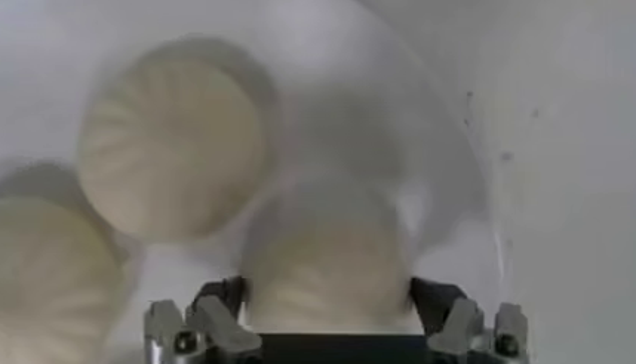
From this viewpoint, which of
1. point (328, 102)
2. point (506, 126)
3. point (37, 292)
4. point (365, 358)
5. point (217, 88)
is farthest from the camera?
point (506, 126)

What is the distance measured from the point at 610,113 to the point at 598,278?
0.100m

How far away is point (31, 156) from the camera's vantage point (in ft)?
0.684

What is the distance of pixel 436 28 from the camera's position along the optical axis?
26.6 cm

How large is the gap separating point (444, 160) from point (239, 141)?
10.9 cm

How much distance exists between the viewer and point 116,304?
8.46 inches

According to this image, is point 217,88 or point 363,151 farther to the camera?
point 363,151

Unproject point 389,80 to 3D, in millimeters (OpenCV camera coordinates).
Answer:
(35, -51, 243)

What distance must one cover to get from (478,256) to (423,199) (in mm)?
45

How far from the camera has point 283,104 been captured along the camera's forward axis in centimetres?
23.6

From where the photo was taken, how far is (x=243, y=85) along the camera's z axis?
231 mm

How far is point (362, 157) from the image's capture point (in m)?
0.247

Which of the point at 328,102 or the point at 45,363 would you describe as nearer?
the point at 45,363

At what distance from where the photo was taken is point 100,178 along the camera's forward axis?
0.200 metres

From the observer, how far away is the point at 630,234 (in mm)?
297

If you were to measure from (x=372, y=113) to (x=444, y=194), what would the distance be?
58 millimetres

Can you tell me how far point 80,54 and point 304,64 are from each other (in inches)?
3.98

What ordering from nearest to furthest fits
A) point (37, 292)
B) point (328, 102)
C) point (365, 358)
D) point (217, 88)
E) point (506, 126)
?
1. point (365, 358)
2. point (37, 292)
3. point (217, 88)
4. point (328, 102)
5. point (506, 126)

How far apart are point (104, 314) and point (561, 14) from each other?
29.2 centimetres

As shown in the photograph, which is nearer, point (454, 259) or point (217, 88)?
point (217, 88)

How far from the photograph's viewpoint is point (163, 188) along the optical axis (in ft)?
0.665

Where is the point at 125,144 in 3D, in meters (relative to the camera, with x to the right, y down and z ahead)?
(-0.080, -0.016, 0.200)

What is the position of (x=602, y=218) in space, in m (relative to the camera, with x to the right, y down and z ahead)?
(0.169, 0.022, 0.292)
